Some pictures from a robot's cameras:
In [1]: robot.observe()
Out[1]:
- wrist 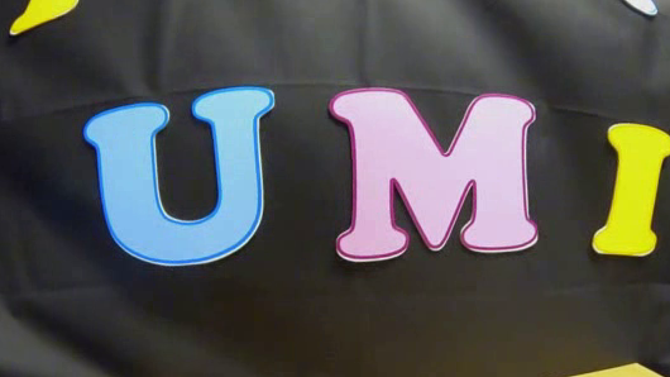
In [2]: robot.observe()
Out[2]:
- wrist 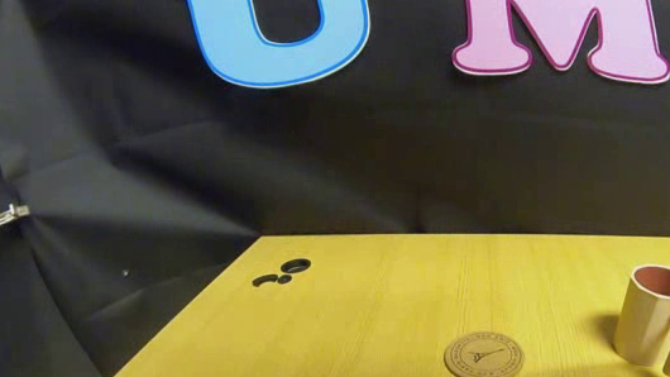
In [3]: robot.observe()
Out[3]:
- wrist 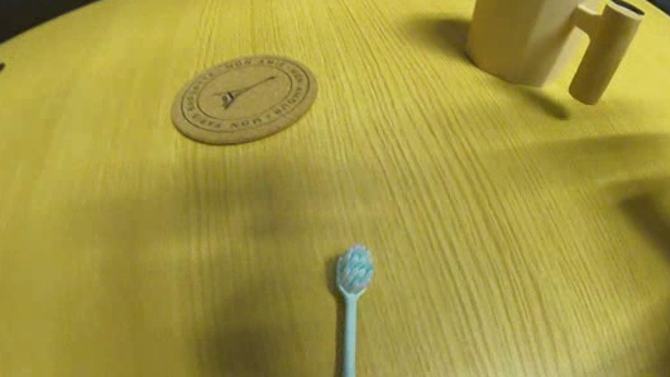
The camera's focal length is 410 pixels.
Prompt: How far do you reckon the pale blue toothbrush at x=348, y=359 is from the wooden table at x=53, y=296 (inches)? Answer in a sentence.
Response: The distance is about 6.0 inches.

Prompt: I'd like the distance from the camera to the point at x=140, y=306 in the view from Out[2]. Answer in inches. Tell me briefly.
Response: Estimated at 28.5 inches.

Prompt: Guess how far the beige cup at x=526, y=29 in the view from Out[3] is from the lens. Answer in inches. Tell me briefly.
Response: Roughly 8.7 inches.

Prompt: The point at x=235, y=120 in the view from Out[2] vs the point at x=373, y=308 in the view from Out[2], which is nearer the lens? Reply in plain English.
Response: The point at x=373, y=308 in the view from Out[2], by the look of it.

